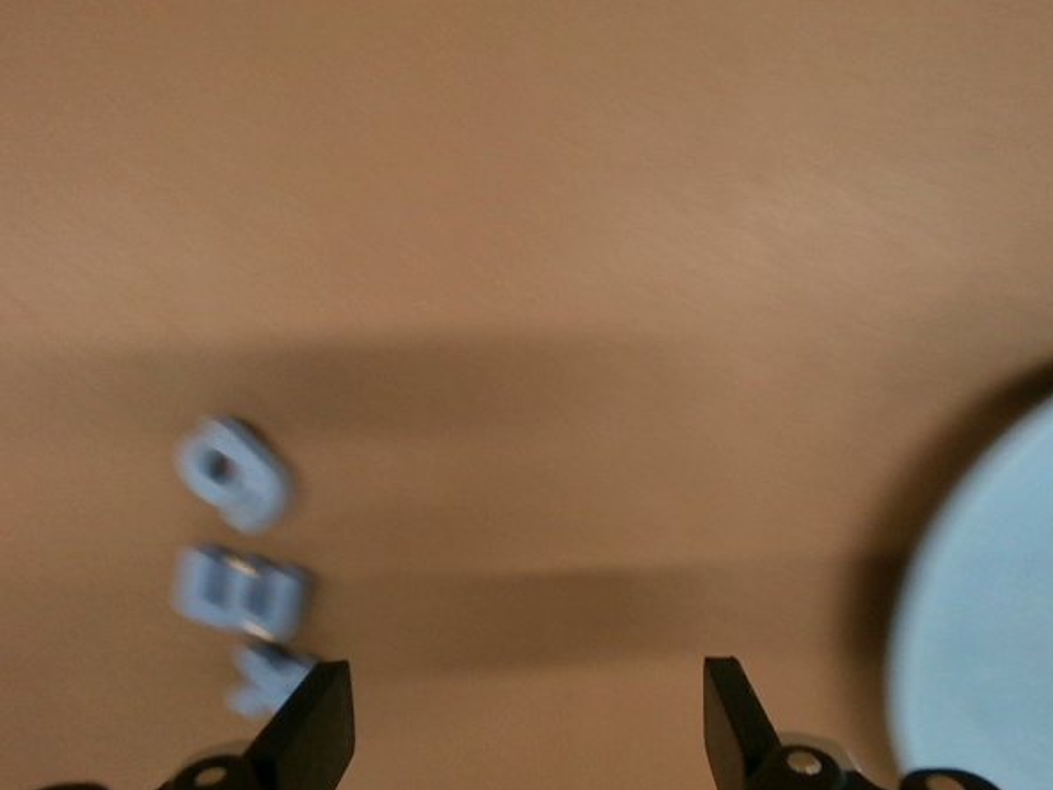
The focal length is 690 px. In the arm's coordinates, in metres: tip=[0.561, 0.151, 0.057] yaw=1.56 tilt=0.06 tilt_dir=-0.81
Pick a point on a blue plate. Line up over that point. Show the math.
Blue plate: pixel (1013, 655)
Spot straight below the gripper: (545, 582)
Error right in the picture: about 0.151 m
Error up in the picture: about -0.024 m
Picture right, in the arm's axes = (cos(yaw), sin(yaw)) = (cos(1.56), sin(1.56)) = (0.011, 1.000)
Picture up, in the arm's axes = (-sin(yaw), cos(yaw)) = (-1.000, 0.011)
Move = error right * picture right + error up * picture up = 0.151 * (0.011, 1.000) + (-0.024) * (-1.000, 0.011) = (0.026, 0.151) m
Target = tip + move = (0.561, 0.151) + (0.026, 0.151) = (0.587, 0.302) m
Distance to move = sqrt(0.026^2 + 0.151^2) = 0.153 m
Lined up before moving (within 0.02 m)? 0.153 >= 0.02, so no
